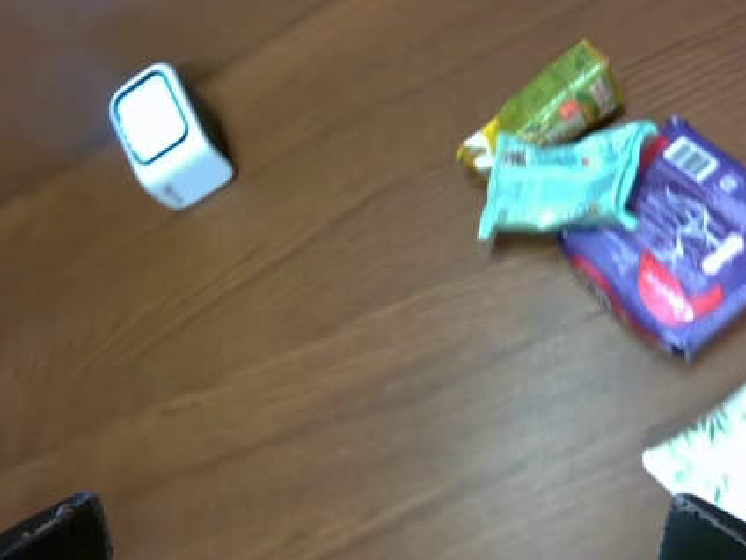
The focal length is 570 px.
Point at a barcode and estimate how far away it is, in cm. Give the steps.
Pixel: (687, 155)
Opposite edges: (672, 145), (710, 173)
Size in the image = sqrt((710 - 672)**2 + (173 - 145)**2) = 47 px
Real size ~ 3.3 cm
Distance = focal length * real size / size in the image = 570 * 3.3 / 47 = 40.0 cm
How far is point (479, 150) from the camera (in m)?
0.49
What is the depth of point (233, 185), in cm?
63.1
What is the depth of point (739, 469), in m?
0.37
